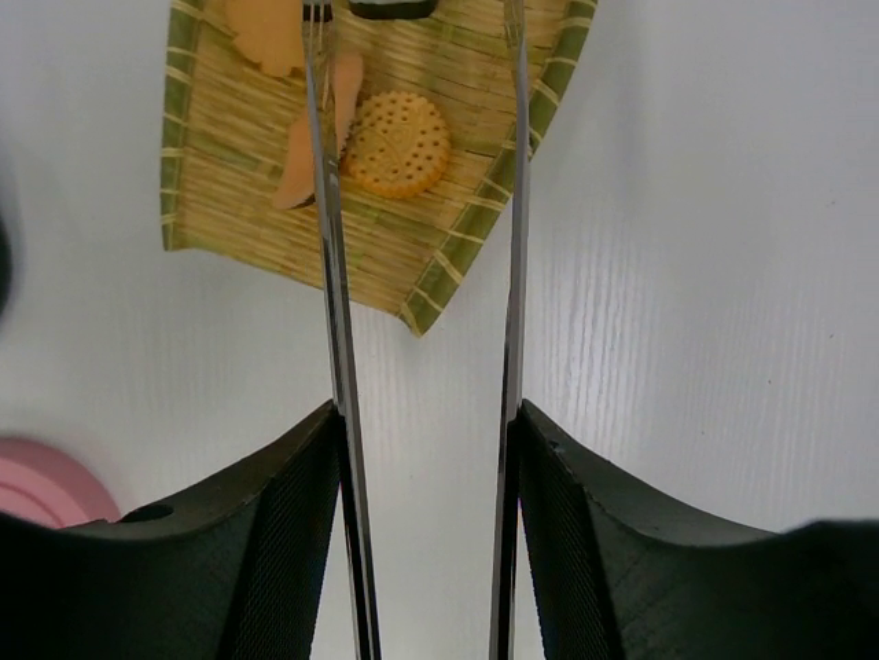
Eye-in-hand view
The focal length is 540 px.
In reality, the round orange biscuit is 4.5 cm wide.
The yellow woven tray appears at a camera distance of 24.1 cm.
